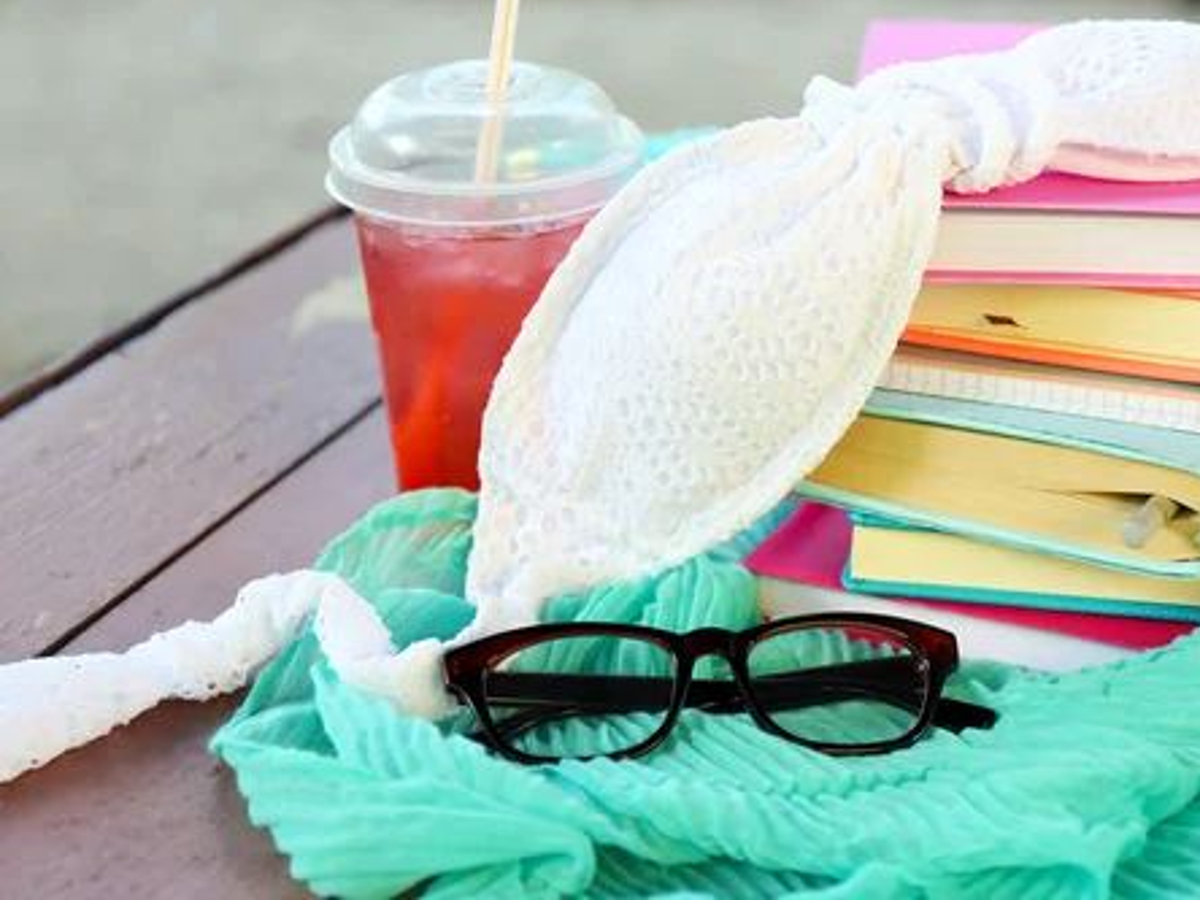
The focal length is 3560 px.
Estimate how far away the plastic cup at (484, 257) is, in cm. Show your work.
Edge pixels: (598, 86), (397, 482)
Real size: about 13.6 cm
Apparent size = sqrt((598 - 397)^2 + (482 - 86)^2) = 444 px
Distance = focal length * real size / apparent size = 3560 * 13.6 / 444 = 109.0 cm
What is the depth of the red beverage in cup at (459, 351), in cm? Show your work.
Edge pixels: (468, 229), (468, 489)
Real size: about 8.0 cm
Apparent size = 489 - 229 = 260 px
Distance = focal length * real size / apparent size = 3560 * 8.0 / 260 = 109.5 cm
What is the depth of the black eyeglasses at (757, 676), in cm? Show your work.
Edge pixels: (445, 680), (958, 669)
Real size: about 14.4 cm
Apparent size = sqrt((958 - 445)^2 + (680 - 669)^2) = 513 px
Distance = focal length * real size / apparent size = 3560 * 14.4 / 513 = 99.9 cm
